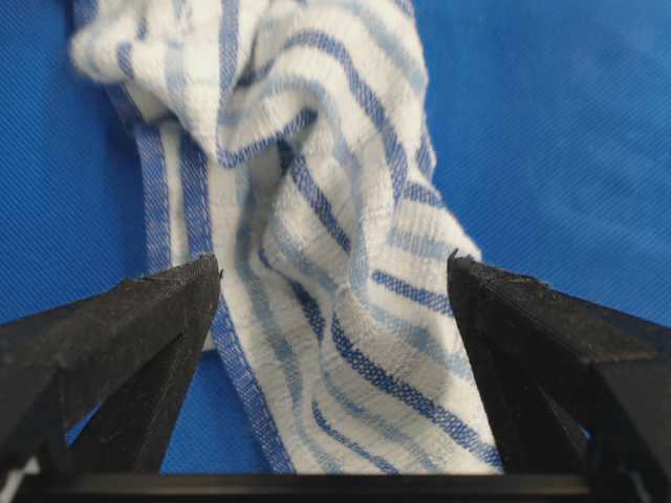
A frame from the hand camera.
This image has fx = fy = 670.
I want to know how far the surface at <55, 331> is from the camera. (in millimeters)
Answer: 105 mm
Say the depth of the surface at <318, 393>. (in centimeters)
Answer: 17.5 cm
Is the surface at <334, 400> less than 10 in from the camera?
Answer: yes
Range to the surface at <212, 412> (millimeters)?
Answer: 193 mm
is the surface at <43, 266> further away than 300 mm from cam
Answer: no
